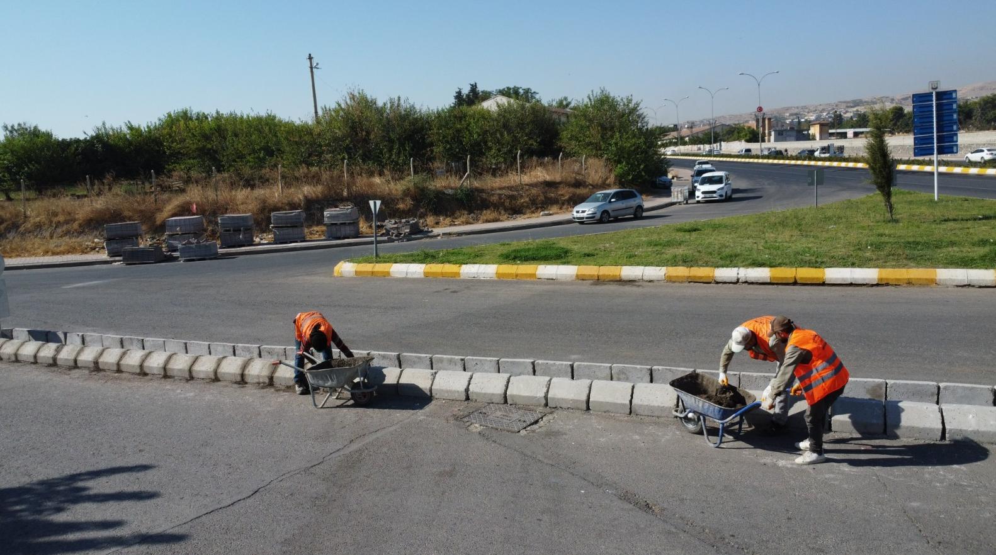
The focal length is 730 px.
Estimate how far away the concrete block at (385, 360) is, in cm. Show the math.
Opposite edges: (370, 354), (399, 356)
Real size ≈ 35.8 cm
Size in pixels = √((399 - 370)² + (356 - 354)²) = 29 px
Depth = focal length × real size / size in pixels = 730 × 35.8 / 29 = 901.2 cm
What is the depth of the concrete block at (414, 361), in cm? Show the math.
Opposite edges: (400, 360), (431, 362)
Real size ≈ 37.5 cm
Size in pixels = √((431 - 400)² + (362 - 360)²) = 31 px
Depth = focal length × real size / size in pixels = 730 × 37.5 / 31 = 883.1 cm
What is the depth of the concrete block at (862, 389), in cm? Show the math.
Opposite edges: (845, 386), (885, 391)
Real size ≈ 38.1 cm
Size in pixels = √((885 - 845)² + (391 - 386)²) = 40 px
Depth = focal length × real size / size in pixels = 730 × 38.1 / 40 = 695.3 cm
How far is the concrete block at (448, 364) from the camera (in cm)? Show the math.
Opposite edges: (432, 362), (464, 364)
Real size ≈ 37.8 cm
Size in pixels = √((464 - 432)² + (364 - 362)²) = 32 px
Depth = focal length × real size / size in pixels = 730 × 37.8 / 32 = 862.3 cm
